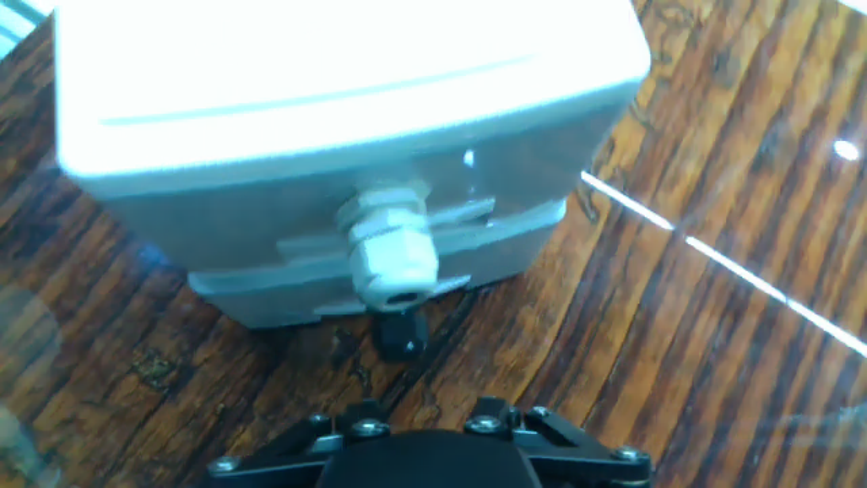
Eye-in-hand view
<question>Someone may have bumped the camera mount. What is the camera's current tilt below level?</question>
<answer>72°</answer>
